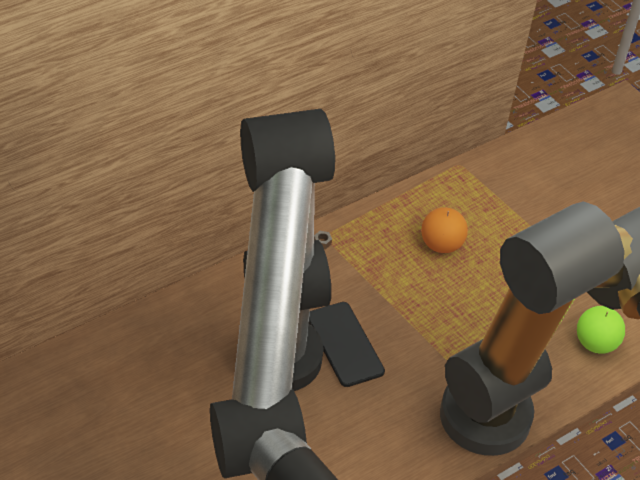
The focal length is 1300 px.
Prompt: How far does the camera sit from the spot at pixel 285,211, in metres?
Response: 1.60 m.

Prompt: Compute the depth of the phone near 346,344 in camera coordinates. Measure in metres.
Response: 1.93 m.

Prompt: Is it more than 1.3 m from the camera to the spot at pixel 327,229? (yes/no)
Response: Yes.

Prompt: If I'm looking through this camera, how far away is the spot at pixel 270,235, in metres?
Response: 1.60 m.

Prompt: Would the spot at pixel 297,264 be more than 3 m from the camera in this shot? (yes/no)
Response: No.

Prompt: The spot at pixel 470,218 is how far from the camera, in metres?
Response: 2.13 m.

